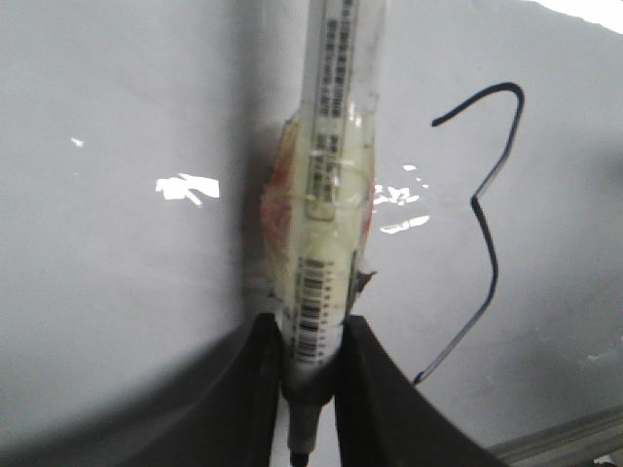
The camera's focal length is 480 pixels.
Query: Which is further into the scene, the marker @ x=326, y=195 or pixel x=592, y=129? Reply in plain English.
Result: It would be pixel x=592, y=129.
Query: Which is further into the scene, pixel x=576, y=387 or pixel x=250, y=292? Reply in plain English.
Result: It would be pixel x=576, y=387.
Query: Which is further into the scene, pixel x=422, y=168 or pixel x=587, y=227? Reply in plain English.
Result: It would be pixel x=587, y=227.
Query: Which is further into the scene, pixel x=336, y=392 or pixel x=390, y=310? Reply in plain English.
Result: It would be pixel x=390, y=310.
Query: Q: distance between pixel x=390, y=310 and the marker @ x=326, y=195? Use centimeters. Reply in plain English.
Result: Close to 6.3 cm.
